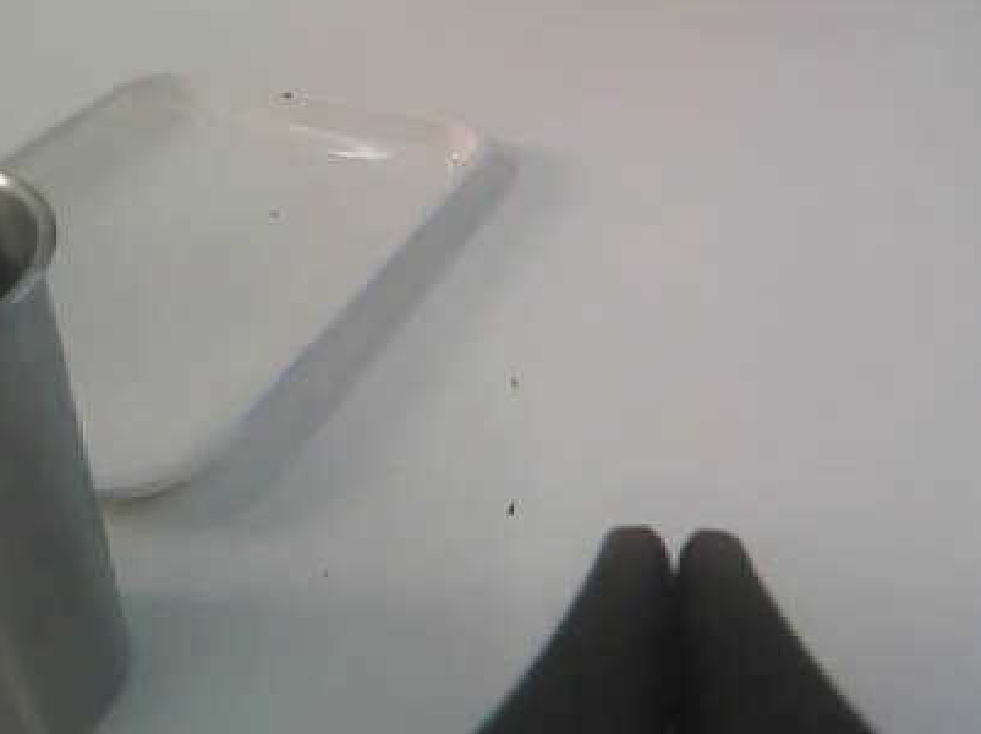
how far ahead of the gripper tips is the white tray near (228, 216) along its axis
[inches] No need to be exact. Answer in JSON. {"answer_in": 15}
how much to nudge the hand left or right for the white tray
[inches] No need to be exact. Answer in JSON. Positive means right. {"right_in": -7}
